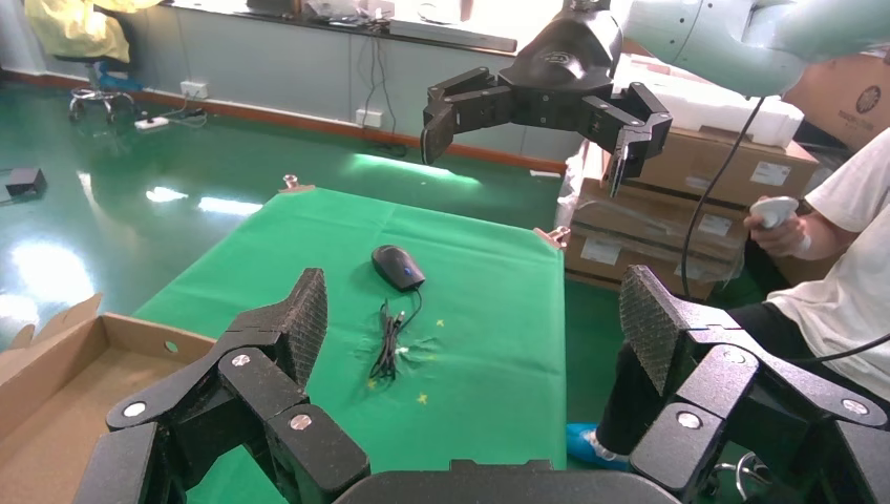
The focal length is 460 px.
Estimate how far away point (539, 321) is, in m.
0.69
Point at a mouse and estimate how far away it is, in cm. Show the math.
Position in the image: (398, 268)
Edges: (384, 278), (411, 256)
Apparent size = sqrt((411 - 384)^2 + (278 - 256)^2) = 35 px
Real size ≈ 5.9 cm
Depth = focal length * real size / apparent size = 460 * 5.9 / 35 = 77.5 cm
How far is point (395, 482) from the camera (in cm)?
7.1
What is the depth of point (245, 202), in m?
2.25
